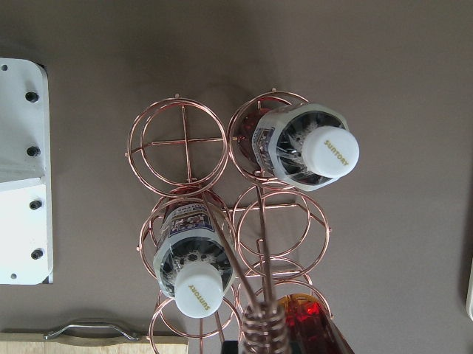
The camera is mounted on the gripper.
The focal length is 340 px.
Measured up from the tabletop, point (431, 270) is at 0.0 cm.
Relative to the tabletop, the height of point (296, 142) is 18.3 cm.
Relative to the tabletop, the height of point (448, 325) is 0.0 cm.
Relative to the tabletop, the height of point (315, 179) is 18.1 cm.
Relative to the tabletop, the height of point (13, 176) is 4.7 cm.
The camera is 41.2 cm above the tabletop.
